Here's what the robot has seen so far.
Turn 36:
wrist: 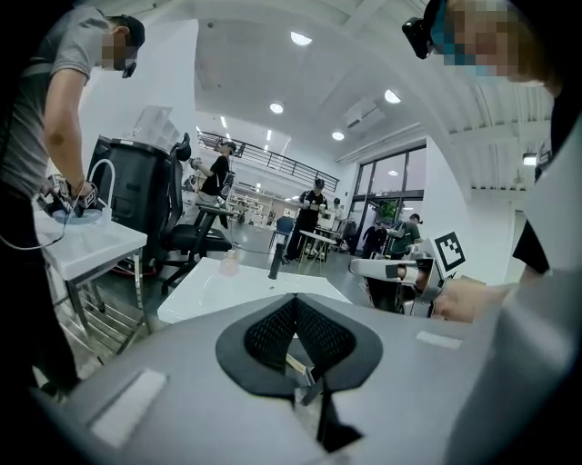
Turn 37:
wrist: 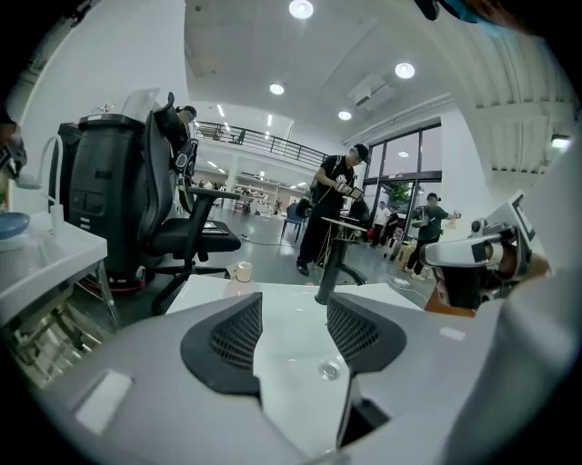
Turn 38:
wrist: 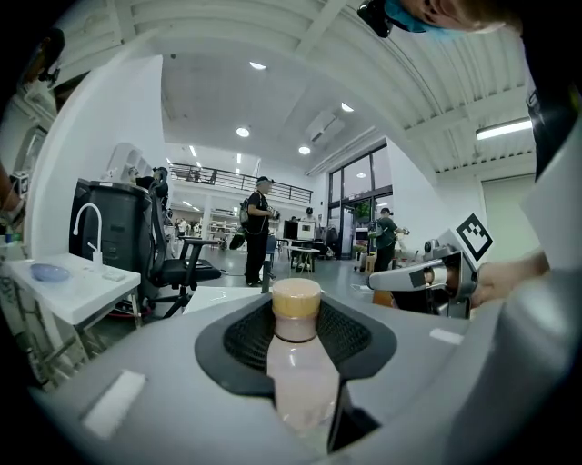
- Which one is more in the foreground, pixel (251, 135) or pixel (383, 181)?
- pixel (383, 181)
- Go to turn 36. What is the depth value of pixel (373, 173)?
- 5.11 m
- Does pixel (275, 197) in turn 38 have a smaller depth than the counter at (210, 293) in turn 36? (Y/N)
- N
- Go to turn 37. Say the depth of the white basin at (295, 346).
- 0.21 m
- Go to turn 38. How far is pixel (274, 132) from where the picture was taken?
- 4.97 m
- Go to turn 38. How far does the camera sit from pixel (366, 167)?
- 4.71 m
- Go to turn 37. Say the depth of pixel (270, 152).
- 4.92 m
